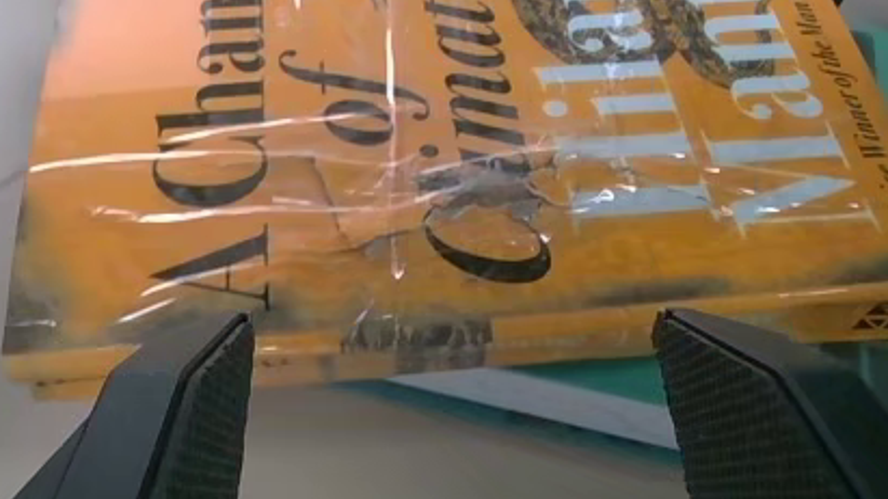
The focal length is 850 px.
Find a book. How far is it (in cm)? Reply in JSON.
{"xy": [482, 122], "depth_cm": 24.6}
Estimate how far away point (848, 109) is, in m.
0.241
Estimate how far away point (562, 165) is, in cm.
23.5
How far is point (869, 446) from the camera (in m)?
0.068
